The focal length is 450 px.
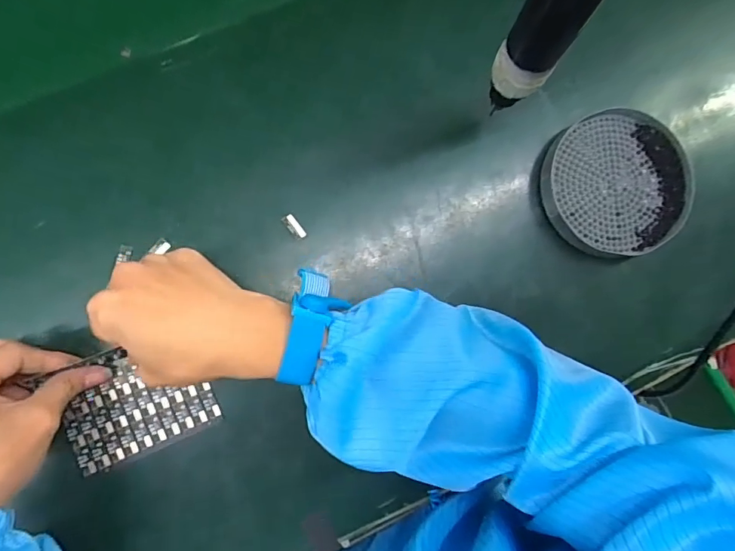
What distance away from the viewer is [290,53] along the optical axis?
1.121 ft

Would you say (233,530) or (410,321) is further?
(233,530)

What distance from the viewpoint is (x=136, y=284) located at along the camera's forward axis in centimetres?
25.1

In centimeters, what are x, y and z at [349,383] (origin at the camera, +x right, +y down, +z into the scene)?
(-0.9, 5.8, 23.9)

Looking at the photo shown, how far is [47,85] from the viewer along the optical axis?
0.339 m

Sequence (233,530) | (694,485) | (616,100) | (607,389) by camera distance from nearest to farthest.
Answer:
(694,485) < (607,389) < (233,530) < (616,100)

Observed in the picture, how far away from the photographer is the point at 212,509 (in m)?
0.318

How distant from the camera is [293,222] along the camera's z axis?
0.338m

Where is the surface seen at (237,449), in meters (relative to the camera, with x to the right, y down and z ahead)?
(-0.094, 0.126, 0.325)

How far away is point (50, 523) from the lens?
0.310 metres

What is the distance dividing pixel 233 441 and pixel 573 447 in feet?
0.740

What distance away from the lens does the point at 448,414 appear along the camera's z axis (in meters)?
0.281

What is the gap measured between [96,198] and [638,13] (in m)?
0.462

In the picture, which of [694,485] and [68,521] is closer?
[694,485]

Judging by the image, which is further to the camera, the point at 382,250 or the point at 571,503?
the point at 382,250

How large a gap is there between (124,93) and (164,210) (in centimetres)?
9.5

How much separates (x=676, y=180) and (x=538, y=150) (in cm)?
10.7

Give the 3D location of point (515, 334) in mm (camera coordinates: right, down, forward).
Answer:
(97, 39, 294)

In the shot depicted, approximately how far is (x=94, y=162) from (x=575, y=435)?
0.371 meters

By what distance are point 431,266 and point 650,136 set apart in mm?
198

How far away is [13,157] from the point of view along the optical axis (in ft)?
1.076

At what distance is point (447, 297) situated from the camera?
35.0cm

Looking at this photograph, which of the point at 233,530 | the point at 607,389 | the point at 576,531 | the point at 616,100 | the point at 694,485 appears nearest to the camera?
the point at 694,485
